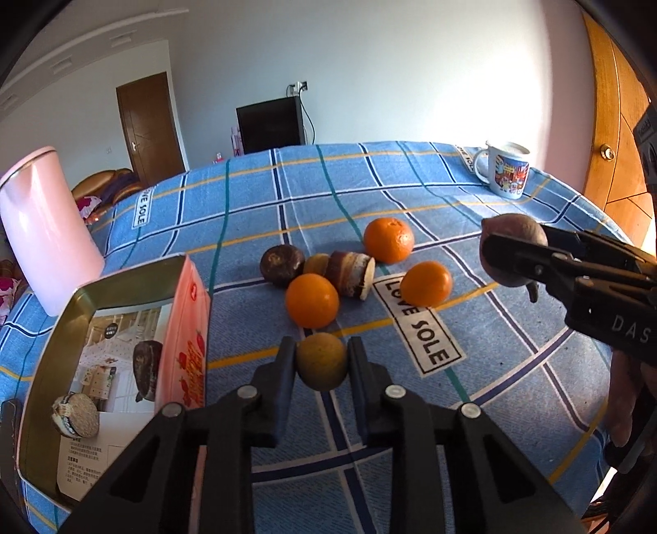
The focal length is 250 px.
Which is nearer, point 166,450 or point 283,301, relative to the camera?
point 166,450

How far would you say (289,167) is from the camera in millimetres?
366

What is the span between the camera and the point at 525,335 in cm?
14.5

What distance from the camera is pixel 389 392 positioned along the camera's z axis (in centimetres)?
7.6

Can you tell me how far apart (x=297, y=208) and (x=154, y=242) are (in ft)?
0.692

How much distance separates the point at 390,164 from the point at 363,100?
1136mm

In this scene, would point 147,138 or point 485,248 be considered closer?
point 485,248

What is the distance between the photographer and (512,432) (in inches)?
3.73

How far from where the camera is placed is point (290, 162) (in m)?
0.370

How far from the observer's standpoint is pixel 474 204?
315 mm

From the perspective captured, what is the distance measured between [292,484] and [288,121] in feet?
5.709

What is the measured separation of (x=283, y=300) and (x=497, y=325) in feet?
0.562

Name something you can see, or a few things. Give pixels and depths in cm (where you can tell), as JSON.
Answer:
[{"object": "printed mug", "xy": [507, 168], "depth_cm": 32.0}, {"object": "blue checked cloth", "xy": [472, 390], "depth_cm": 12.4}, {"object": "pink kettle", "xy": [45, 229]}, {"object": "open pink tin", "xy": [187, 328], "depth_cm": 14.2}, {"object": "dark round fruit", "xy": [281, 265], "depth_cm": 20.2}, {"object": "small yellow-brown fruit", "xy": [321, 366], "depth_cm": 10.3}]

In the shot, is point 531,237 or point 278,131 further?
point 278,131

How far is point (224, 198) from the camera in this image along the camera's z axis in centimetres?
34.1

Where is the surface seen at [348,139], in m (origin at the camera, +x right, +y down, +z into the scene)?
(0.168, -0.881, 1.382)

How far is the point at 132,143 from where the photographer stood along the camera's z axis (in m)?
2.639

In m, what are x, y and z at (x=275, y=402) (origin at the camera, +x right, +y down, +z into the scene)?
(-0.015, 0.040, 0.075)
